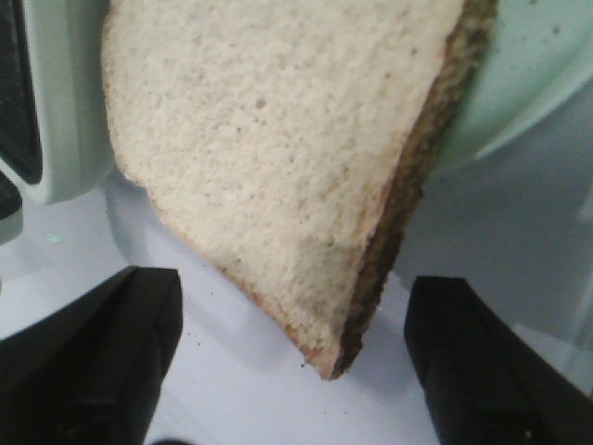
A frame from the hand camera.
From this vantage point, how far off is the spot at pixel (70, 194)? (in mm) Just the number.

214

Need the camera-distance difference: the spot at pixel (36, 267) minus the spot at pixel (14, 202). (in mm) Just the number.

228

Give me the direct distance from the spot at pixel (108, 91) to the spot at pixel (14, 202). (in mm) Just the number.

91

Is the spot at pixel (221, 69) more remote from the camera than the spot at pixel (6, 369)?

yes

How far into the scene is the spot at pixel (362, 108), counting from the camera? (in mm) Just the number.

117

